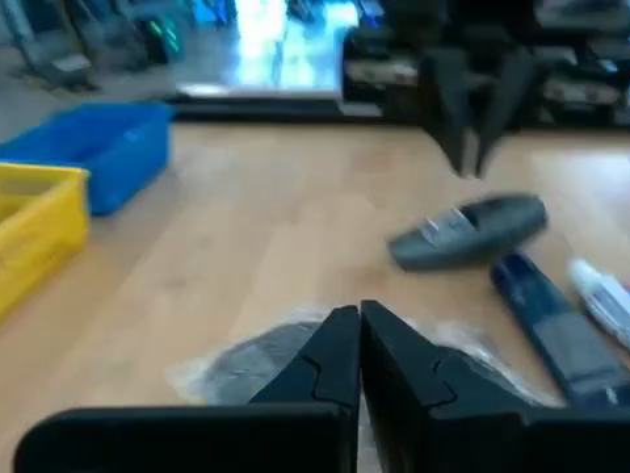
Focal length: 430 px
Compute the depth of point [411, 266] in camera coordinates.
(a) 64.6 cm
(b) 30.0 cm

b

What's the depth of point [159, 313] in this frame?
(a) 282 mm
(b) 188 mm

a

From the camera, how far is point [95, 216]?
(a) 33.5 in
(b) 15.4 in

b

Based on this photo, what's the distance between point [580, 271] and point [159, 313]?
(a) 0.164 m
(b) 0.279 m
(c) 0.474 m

b

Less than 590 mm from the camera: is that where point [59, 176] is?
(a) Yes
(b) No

a

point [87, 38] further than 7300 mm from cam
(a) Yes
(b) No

b

